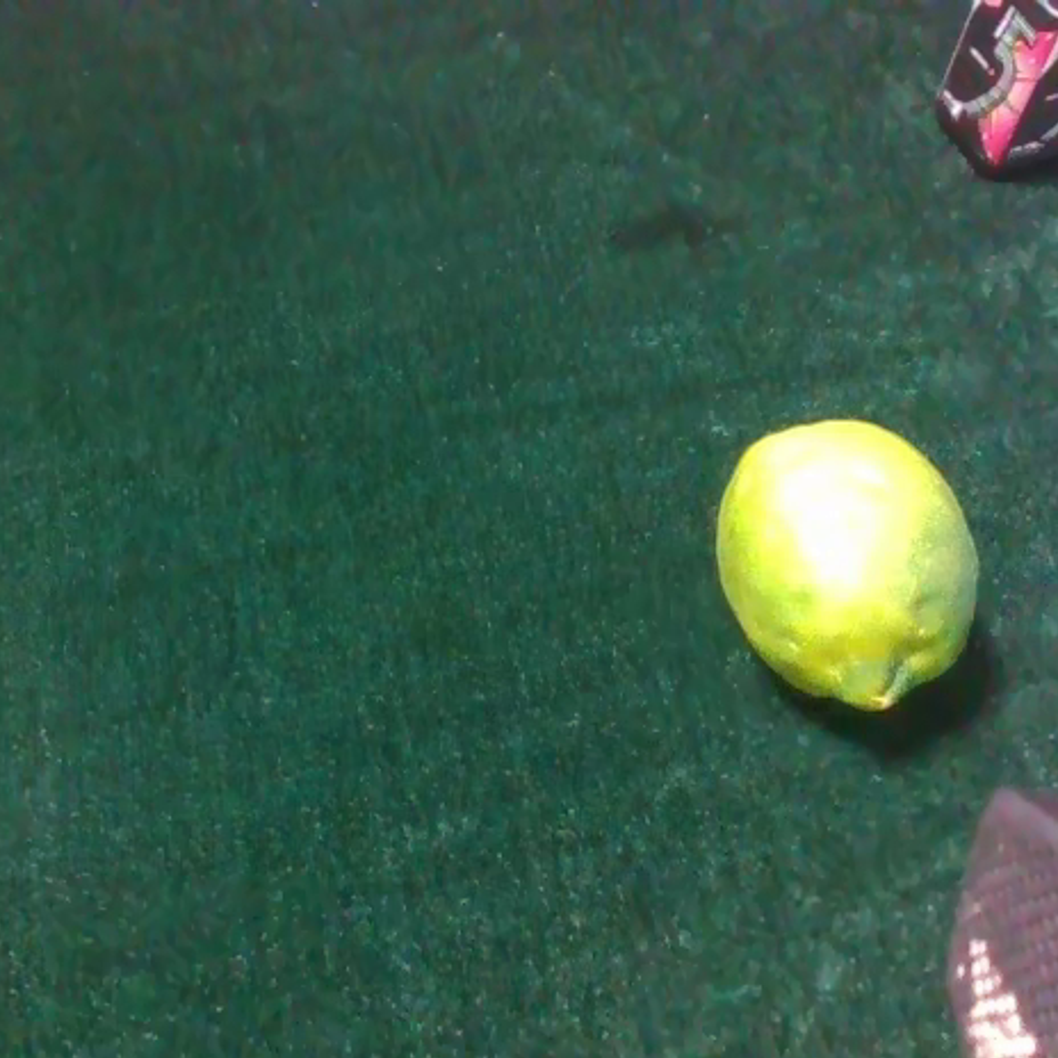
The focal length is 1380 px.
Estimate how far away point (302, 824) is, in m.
0.375
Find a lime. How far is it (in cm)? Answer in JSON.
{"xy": [847, 548], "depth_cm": 35.4}
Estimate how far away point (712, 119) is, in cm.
52.4
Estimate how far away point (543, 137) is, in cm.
52.0
